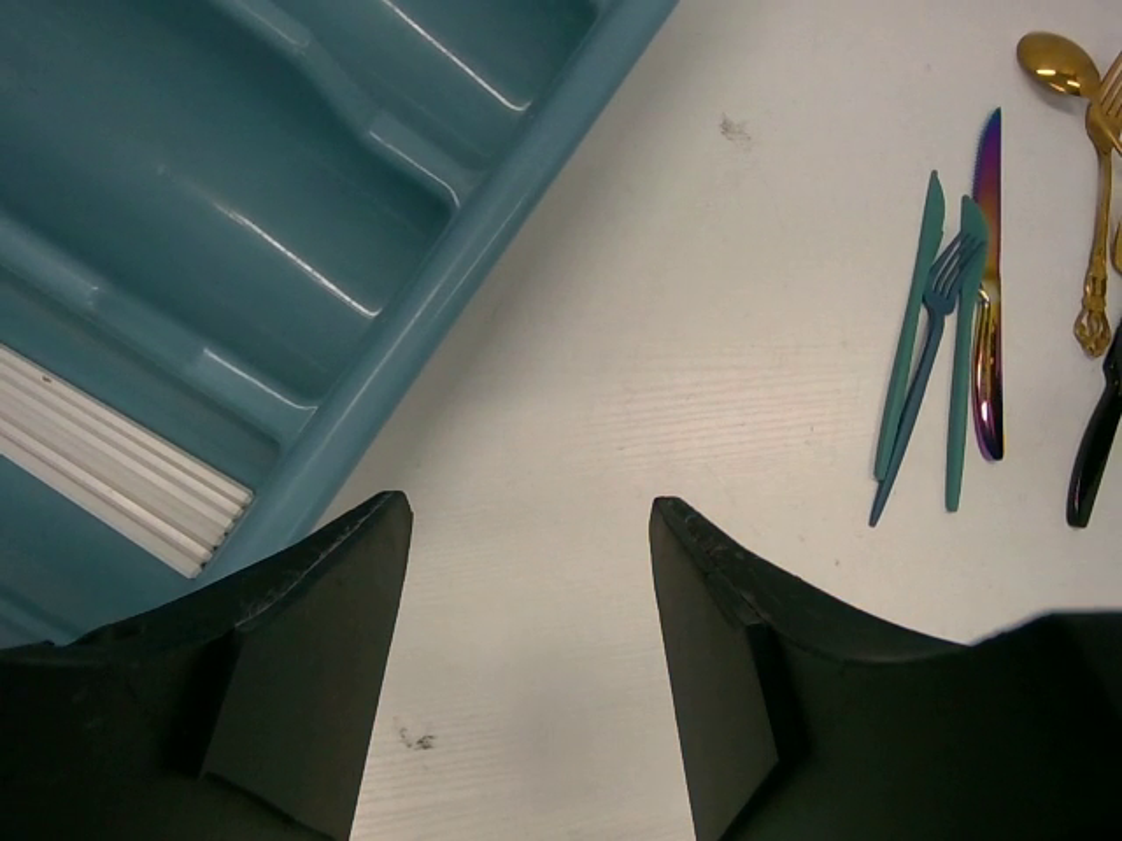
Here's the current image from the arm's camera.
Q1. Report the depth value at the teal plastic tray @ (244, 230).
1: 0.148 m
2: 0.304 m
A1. 2

